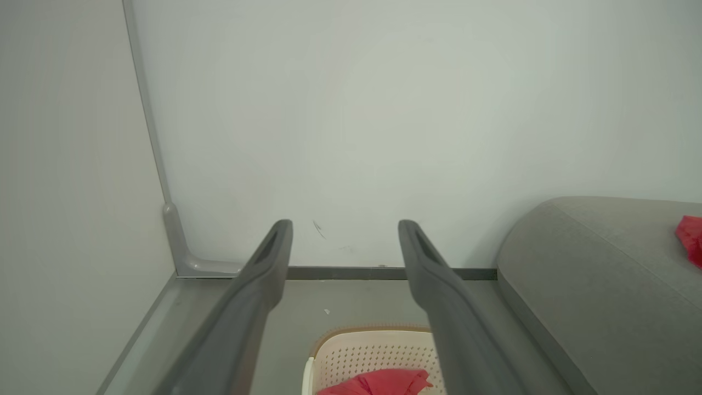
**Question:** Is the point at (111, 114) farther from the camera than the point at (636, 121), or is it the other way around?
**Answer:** The point at (636, 121).

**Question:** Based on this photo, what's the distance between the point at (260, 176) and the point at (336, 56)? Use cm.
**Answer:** Approximately 29.9 centimeters.

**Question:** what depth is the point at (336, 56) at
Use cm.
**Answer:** Approximately 50.2 centimeters.

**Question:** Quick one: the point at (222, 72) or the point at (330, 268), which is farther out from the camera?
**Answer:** The point at (330, 268).

